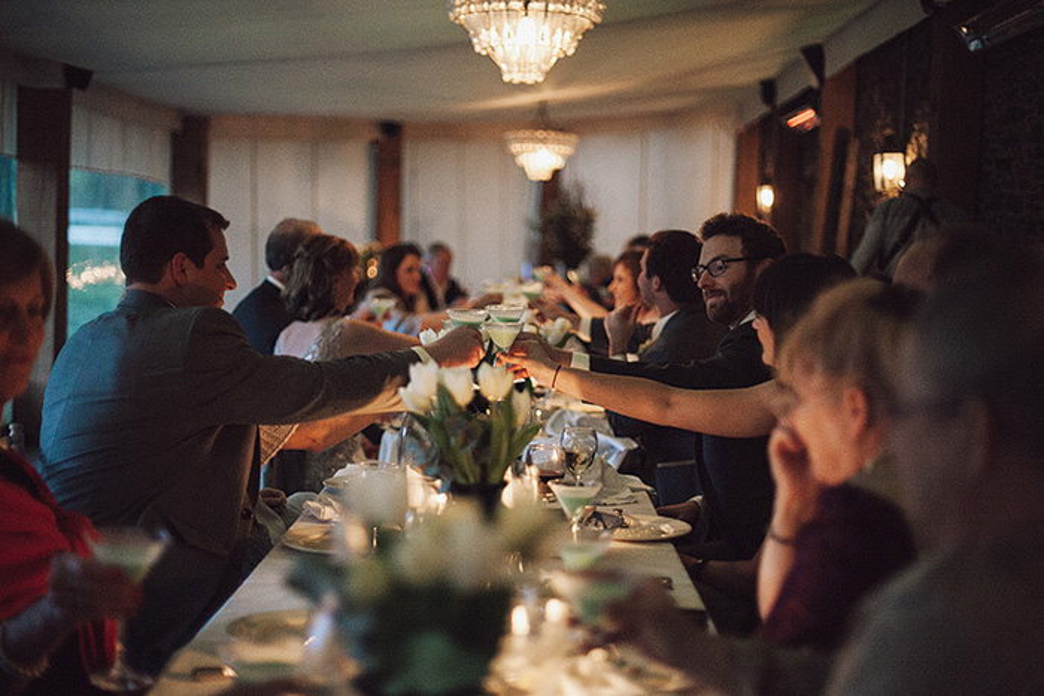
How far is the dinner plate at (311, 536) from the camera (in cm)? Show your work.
Edge pixels: (282, 536), (333, 541)
True size ≈ 12.2 cm
Apparent size = sqrt((333 - 282)^2 + (541 - 536)^2) = 51 px
Focal length ≈ 960 px
Depth = focal length * true size / apparent size = 960 * 12.2 / 51 = 229.6 cm
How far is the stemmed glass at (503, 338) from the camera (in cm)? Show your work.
Edge pixels: (485, 330), (521, 330)
True size ≈ 10.8 cm
Apparent size = 521 - 485 = 36 px
Depth = focal length * true size / apparent size = 960 * 10.8 / 36 = 288.0 cm
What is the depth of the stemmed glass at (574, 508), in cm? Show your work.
Edge pixels: (574, 484), (574, 535)
True size ≈ 11.6 cm
Apparent size = 535 - 484 = 51 px
Depth = focal length * true size / apparent size = 960 * 11.6 / 51 = 218.4 cm
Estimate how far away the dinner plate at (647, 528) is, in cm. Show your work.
Edge pixels: (613, 531), (691, 531)
True size ≈ 20.0 cm
Apparent size = 691 - 613 = 78 px
Depth = focal length * true size / apparent size = 960 * 20.0 / 78 = 246.2 cm
